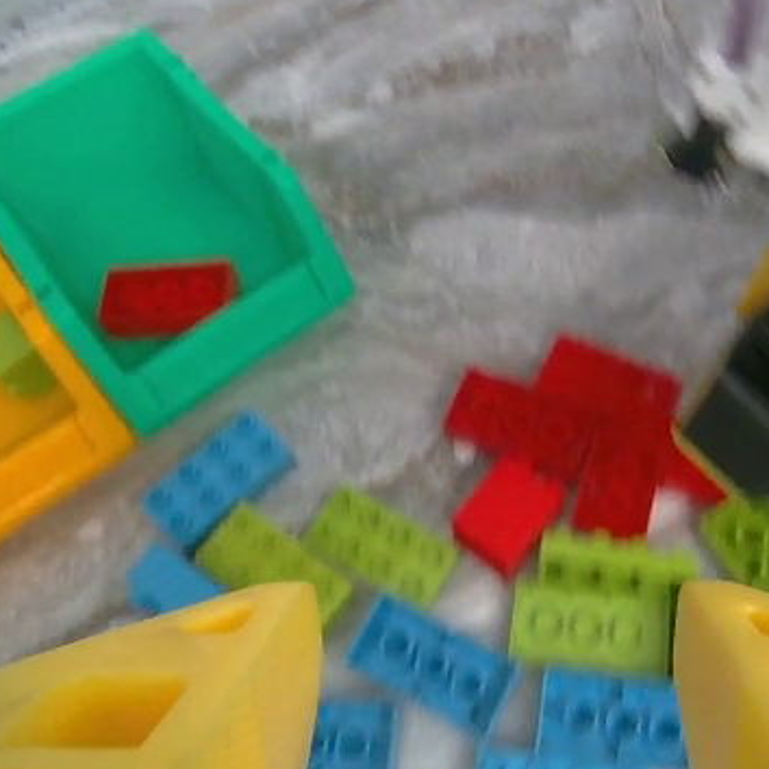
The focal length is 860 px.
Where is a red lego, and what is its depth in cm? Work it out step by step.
Location: (148, 300)
Edges: (101, 305), (238, 295)
Size in pixels = sqrt((238 - 101)^2 + (305 - 295)^2) = 137 px
True size ≈ 6.7 cm
Depth = focal length * true size / size in pixels = 860 * 6.7 / 137 = 42.1 cm
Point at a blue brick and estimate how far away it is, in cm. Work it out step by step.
Location: (409, 652)
Edges: (364, 628), (502, 701)
Size in pixels = sqrt((502 - 364)^2 + (701 - 628)^2) = 156 px
True size ≈ 6.2 cm
Depth = focal length * true size / size in pixels = 860 * 6.2 / 156 = 34.2 cm
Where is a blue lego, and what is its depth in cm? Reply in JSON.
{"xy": [355, 741], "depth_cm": 32.2}
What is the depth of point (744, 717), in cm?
7.0
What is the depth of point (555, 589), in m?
0.35
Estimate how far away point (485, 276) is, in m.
0.45
